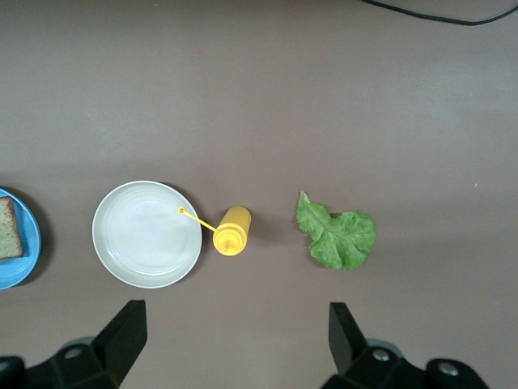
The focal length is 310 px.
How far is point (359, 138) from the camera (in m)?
0.55
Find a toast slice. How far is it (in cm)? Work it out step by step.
Position in the image: (11, 249)
Endpoints: (11, 198), (11, 257)
Span in the image = 257 - 198 = 59 px
True span ≈ 10.8 cm
Depth = focal length × true span / span in the image = 310 × 10.8 / 59 = 56.7 cm
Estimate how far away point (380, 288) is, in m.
0.59
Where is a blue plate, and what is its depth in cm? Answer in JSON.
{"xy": [14, 269], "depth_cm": 58.2}
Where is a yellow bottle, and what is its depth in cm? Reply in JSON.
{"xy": [231, 234], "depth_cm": 42.7}
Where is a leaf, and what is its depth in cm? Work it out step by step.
Position in the image: (344, 238)
Endpoints: (299, 223), (370, 249)
Span in the image = √((370 - 299)² + (249 - 223)²) = 76 px
True span ≈ 13.9 cm
Depth = focal length × true span / span in the image = 310 × 13.9 / 76 = 56.7 cm
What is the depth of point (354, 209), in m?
0.57
